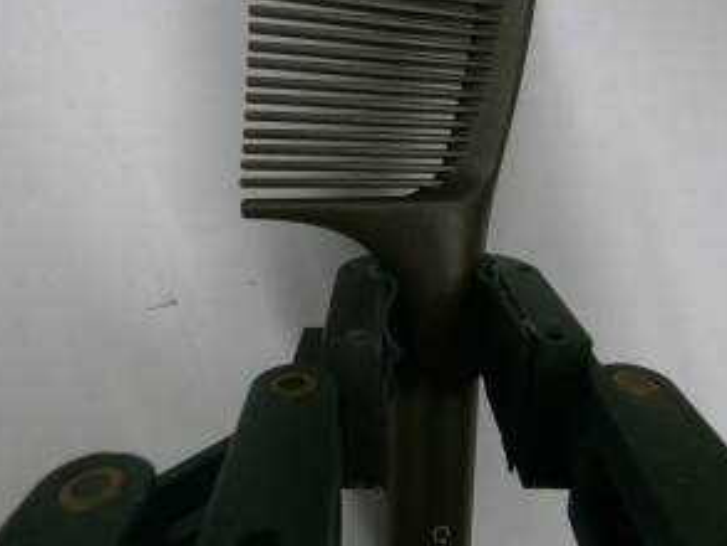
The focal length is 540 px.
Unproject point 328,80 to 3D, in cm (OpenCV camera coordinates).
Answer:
(-0.6, -3.4, 9.4)

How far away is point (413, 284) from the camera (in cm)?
9.6

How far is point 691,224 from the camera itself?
5.41 inches

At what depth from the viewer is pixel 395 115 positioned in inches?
3.81

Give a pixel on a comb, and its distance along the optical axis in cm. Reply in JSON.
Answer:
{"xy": [398, 93], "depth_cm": 9.5}

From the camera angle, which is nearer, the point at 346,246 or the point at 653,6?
the point at 346,246

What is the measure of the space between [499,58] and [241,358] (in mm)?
81

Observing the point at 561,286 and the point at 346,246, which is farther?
the point at 561,286

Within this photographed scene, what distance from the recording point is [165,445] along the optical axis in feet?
0.395

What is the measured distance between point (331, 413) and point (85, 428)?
0.078 m

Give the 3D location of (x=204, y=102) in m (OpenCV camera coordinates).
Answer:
(-0.033, -0.035, 0.113)

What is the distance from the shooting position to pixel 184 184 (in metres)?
0.114

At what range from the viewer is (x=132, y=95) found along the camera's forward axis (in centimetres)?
11.1

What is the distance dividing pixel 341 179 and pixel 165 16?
0.171 ft

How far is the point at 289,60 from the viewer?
9.3cm

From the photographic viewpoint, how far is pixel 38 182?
0.359 feet
